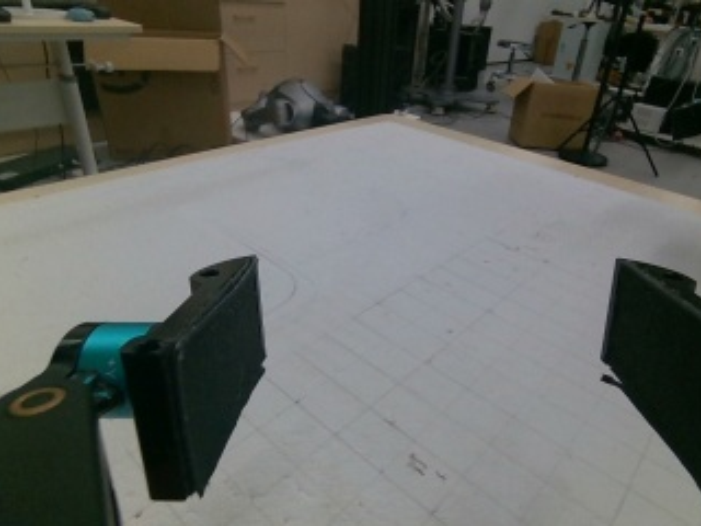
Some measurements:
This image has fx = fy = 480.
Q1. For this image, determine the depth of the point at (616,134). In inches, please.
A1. 114.9in.

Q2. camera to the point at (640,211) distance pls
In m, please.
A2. 0.399m.

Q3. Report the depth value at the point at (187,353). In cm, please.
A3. 7.0cm.

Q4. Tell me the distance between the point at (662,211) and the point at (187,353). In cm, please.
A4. 45.2cm.

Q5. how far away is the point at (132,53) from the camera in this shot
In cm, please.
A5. 195.4cm.

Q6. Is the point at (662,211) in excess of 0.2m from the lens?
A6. Yes.

